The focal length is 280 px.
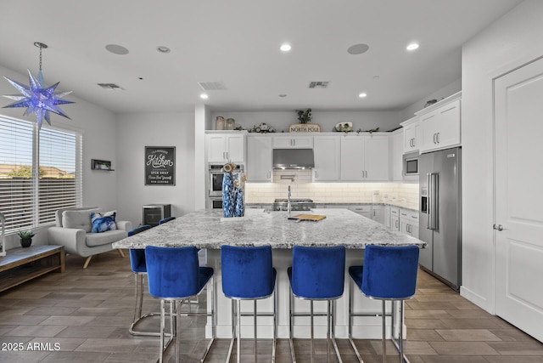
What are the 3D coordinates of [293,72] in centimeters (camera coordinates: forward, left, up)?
(405, -33, 160)

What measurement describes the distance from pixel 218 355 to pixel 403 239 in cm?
173

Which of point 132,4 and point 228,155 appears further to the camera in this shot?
point 228,155

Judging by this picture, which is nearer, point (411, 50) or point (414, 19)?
point (414, 19)

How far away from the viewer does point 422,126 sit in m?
4.34

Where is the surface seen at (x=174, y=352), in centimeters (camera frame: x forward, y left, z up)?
(227, 80, -140)

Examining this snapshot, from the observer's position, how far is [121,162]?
644 cm

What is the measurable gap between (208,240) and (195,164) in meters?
4.08

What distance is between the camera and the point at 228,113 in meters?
6.38

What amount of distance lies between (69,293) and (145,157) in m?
3.57

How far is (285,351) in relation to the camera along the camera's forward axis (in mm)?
2260

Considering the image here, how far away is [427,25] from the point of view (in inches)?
111

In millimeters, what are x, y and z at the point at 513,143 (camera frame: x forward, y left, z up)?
(2584, -2268, 357)

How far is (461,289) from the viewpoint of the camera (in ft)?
10.9

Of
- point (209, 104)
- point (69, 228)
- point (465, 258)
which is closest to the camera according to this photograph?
point (465, 258)

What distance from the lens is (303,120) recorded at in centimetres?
612

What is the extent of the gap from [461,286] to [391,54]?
296 cm

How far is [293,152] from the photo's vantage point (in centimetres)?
597

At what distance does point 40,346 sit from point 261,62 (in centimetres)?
376

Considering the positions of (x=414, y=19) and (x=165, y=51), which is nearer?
(x=414, y=19)

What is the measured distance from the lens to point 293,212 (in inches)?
148

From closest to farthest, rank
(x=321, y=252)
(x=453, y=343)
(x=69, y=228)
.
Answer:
(x=321, y=252)
(x=453, y=343)
(x=69, y=228)

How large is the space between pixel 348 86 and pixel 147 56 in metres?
3.09
